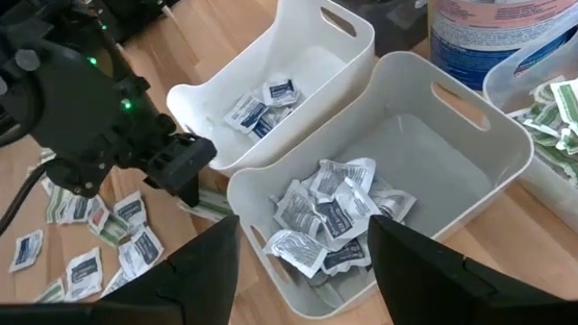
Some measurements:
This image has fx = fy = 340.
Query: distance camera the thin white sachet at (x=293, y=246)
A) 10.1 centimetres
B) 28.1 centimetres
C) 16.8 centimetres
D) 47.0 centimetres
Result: B
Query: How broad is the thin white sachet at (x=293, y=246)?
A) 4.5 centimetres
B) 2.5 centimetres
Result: A
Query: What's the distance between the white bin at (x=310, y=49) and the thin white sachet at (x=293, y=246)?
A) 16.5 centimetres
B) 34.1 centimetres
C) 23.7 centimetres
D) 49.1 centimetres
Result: C
